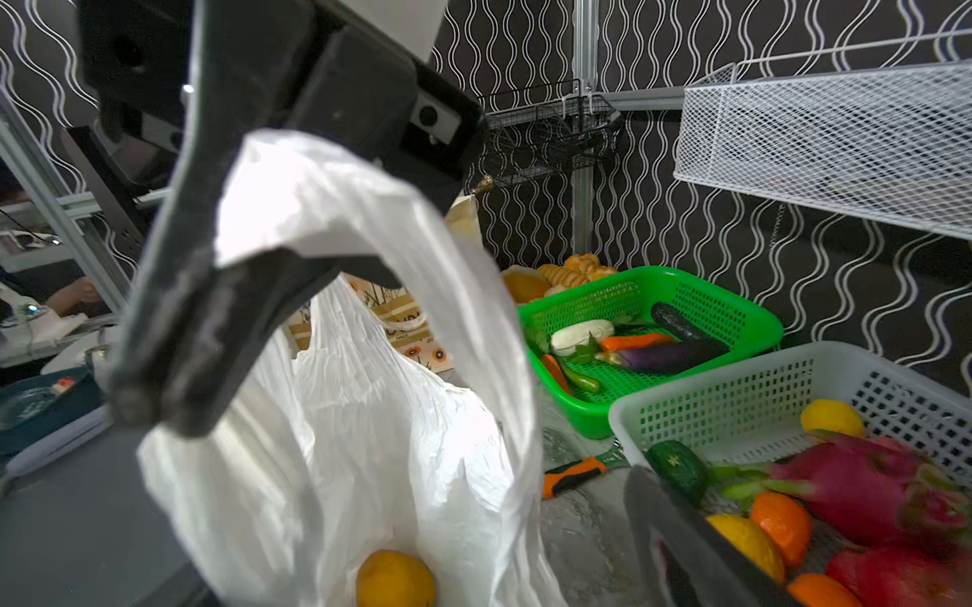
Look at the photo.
Am I, at my fingertips, closer than 200 mm to the white fruit basket at (845, 142)?
(A) Yes
(B) No

(B)

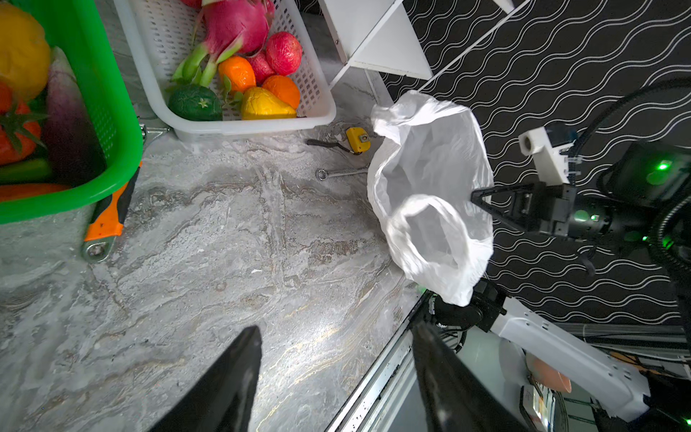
Am I, at my fingertips, closer than 180 mm to the green basket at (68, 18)?
(A) Yes
(B) No

(B)

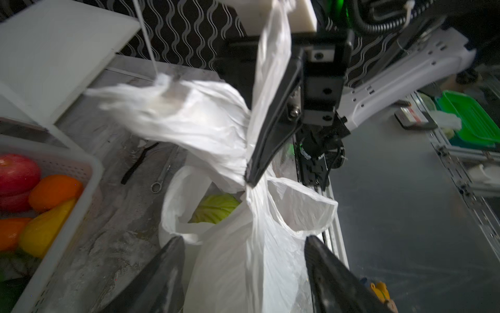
Am I, at my fingertips, closer than 200 mm to the wrench?
(A) Yes
(B) No

(B)

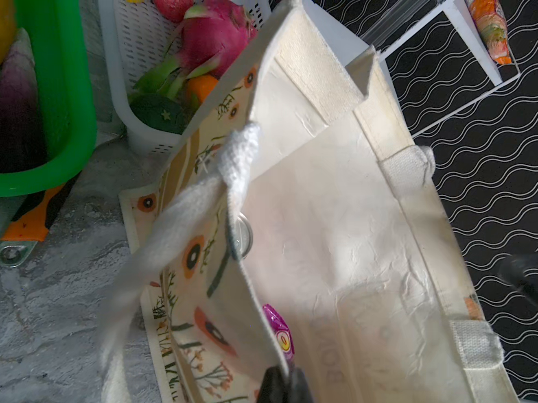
Am I, at my fingertips, closer than 200 mm to the green basket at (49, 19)?
(A) Yes
(B) No

(B)

